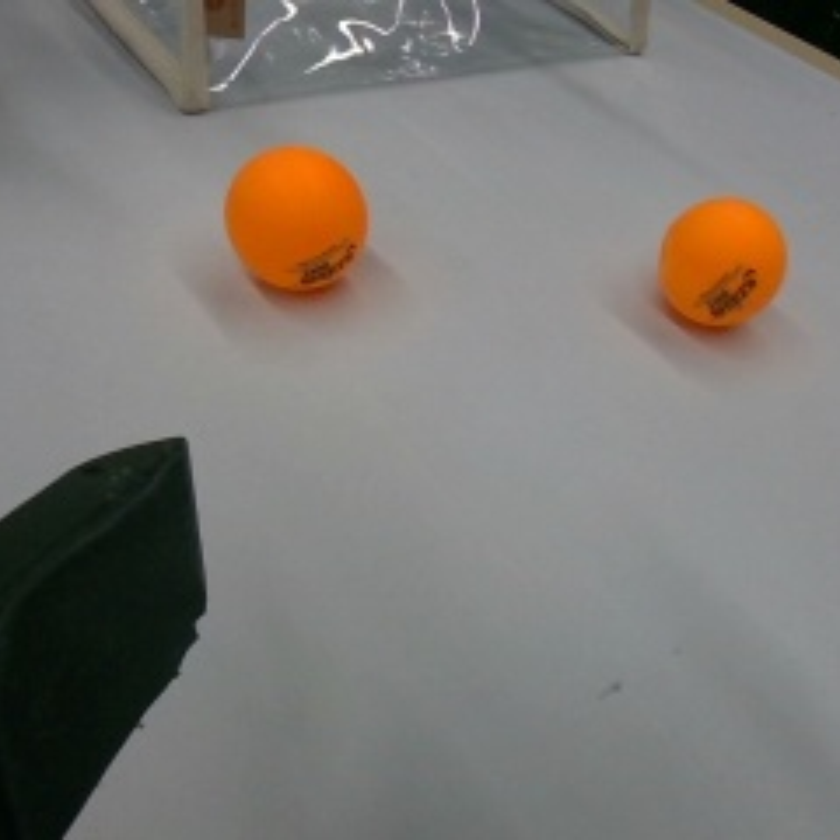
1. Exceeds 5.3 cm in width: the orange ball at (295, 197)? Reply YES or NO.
NO
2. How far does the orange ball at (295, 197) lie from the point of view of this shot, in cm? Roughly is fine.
about 20 cm
